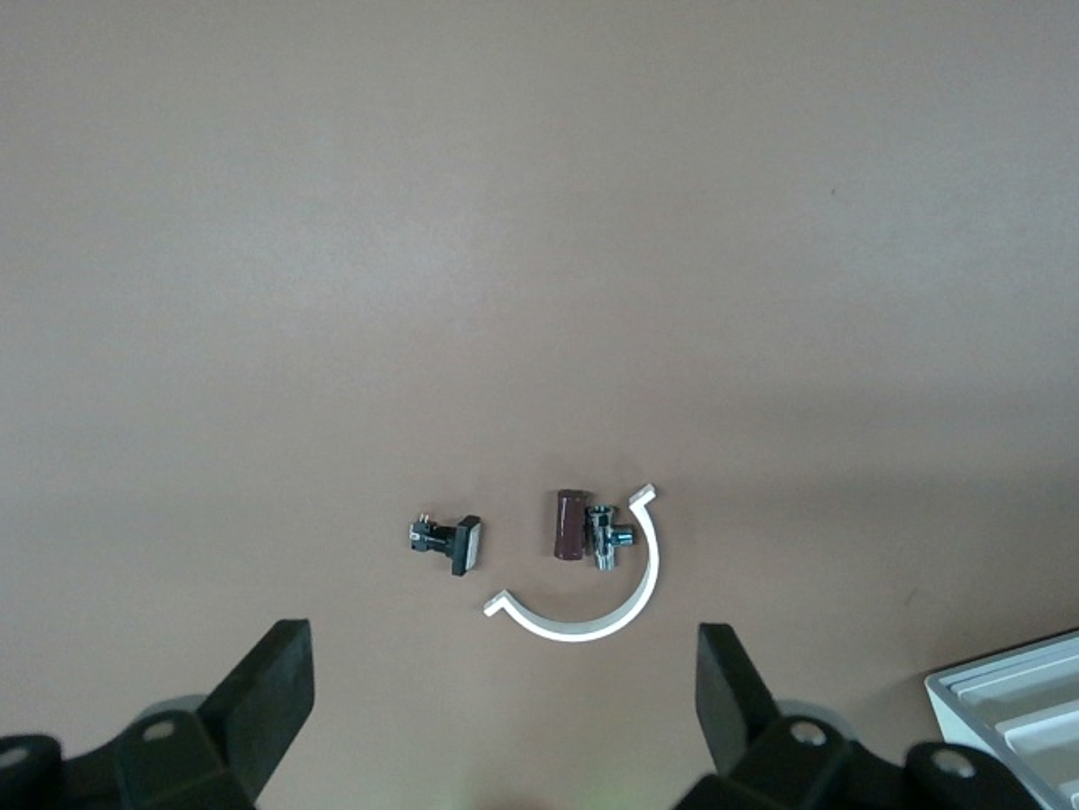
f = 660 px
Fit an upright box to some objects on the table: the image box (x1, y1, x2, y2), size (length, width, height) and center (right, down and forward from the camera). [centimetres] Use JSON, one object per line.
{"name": "dark brown cylinder", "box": [555, 489, 590, 560], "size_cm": [6.2, 2.7, 2.5], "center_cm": [3.1, 11.0, 61.0]}
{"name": "white curved plastic part", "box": [484, 484, 659, 643], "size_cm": [19.6, 9.6, 2.1], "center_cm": [5.2, 16.9, 62.0]}

